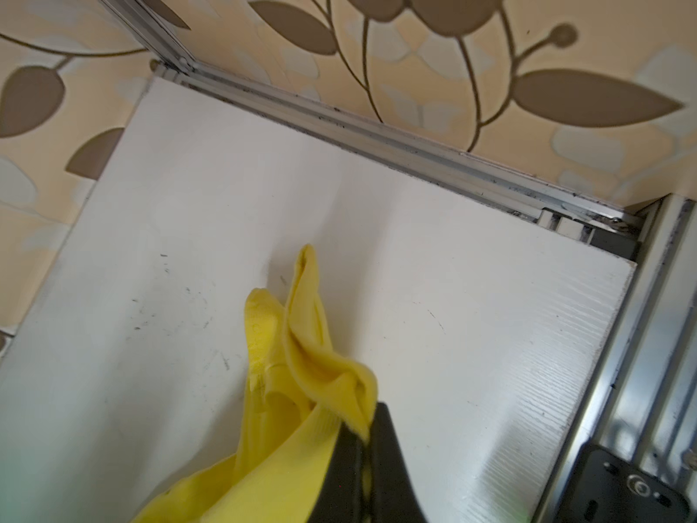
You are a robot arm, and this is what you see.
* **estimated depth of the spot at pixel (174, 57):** 52 cm
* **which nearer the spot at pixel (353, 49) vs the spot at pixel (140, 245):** the spot at pixel (353, 49)
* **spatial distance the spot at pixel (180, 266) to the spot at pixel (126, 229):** 12 cm
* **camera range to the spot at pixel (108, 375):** 42 cm
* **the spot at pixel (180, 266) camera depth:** 41 cm
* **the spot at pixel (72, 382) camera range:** 44 cm
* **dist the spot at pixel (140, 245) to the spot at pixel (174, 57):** 32 cm
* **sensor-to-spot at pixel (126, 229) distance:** 46 cm
